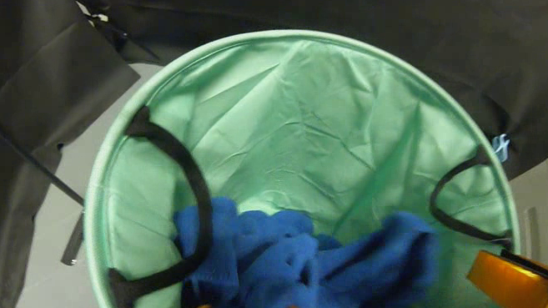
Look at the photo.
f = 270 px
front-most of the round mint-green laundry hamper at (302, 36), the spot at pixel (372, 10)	The round mint-green laundry hamper at (302, 36).
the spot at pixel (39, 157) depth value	0.558 metres.
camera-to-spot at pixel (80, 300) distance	0.431 metres.
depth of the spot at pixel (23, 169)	0.500 metres.
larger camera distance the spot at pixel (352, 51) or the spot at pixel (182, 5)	The spot at pixel (182, 5).
